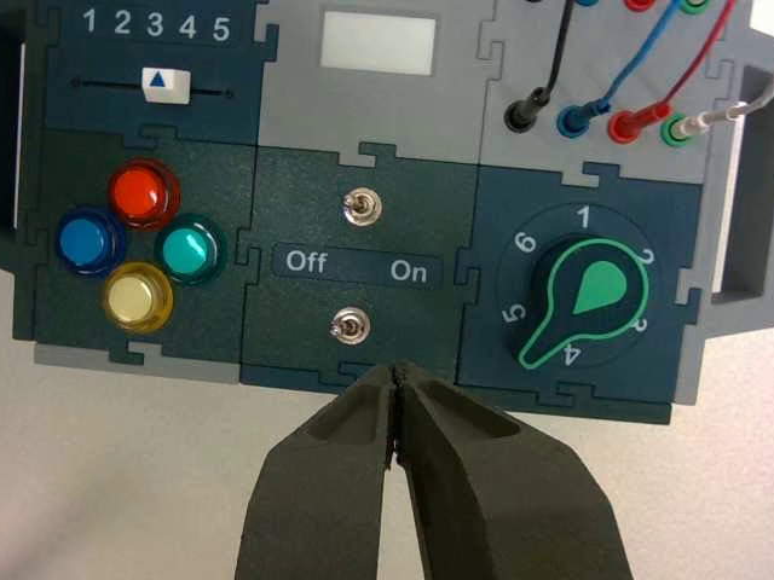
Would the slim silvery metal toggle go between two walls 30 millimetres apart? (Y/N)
Y.
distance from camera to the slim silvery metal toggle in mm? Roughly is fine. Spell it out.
Two hundred thirty-two millimetres.
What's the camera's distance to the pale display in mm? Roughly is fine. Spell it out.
Two hundred twenty-seven millimetres.
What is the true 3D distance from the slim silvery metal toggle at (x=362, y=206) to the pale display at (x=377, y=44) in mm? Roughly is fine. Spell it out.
Seventy-two millimetres.
